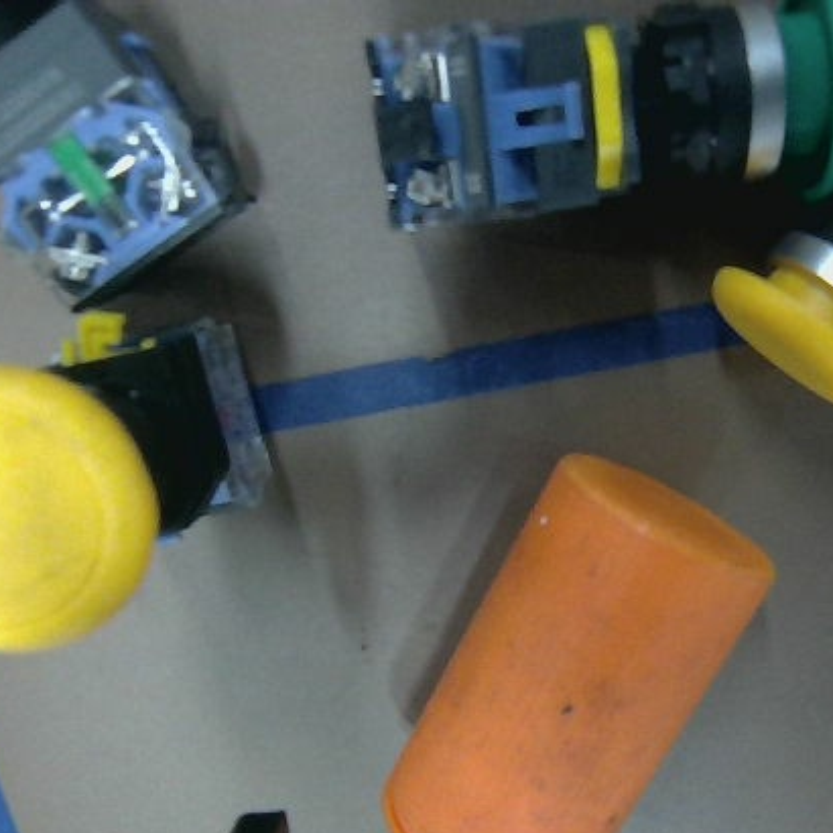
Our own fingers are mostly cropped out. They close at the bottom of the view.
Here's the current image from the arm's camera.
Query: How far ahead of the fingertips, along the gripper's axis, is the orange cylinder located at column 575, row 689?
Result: 0.3 in forward.
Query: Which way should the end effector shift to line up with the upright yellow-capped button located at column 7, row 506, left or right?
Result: The answer is left.
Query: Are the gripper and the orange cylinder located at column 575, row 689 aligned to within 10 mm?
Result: No.
